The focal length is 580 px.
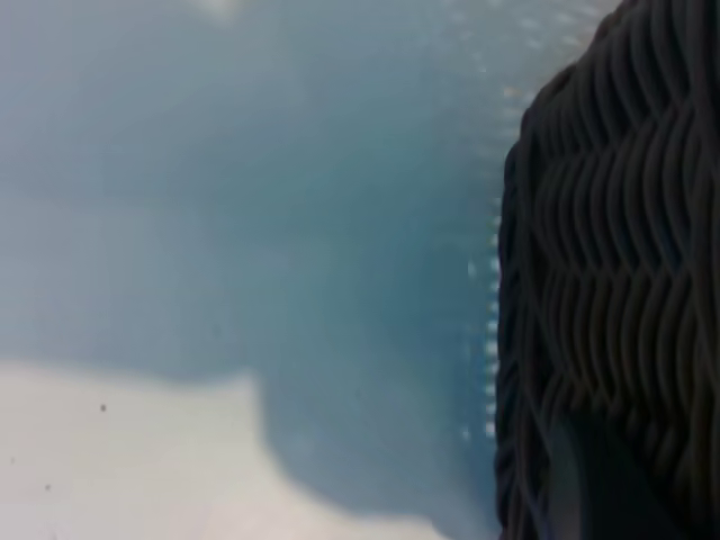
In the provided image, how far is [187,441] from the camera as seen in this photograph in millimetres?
152

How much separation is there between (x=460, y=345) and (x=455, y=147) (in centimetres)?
5.9

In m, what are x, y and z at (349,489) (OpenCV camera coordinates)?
(-0.005, 0.067, 0.166)

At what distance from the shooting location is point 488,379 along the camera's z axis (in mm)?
178

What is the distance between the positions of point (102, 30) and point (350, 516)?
0.146 m

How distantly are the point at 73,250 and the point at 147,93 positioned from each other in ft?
0.144

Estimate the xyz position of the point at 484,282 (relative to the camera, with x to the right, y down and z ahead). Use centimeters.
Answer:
(3.6, 0.8, 17.6)

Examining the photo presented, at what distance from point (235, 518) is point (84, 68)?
4.81 inches

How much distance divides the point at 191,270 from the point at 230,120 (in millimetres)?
41

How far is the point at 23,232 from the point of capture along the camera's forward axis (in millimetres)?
140

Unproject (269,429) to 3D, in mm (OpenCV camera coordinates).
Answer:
(-27, 47, 159)

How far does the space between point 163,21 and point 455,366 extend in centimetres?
12.5

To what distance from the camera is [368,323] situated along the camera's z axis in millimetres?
168

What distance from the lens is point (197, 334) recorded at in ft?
0.501

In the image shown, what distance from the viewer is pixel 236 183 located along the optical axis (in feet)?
0.514

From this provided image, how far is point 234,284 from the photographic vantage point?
0.156m

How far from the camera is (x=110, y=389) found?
0.479ft

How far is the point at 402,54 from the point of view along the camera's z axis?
171mm

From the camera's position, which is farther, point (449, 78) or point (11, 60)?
point (449, 78)
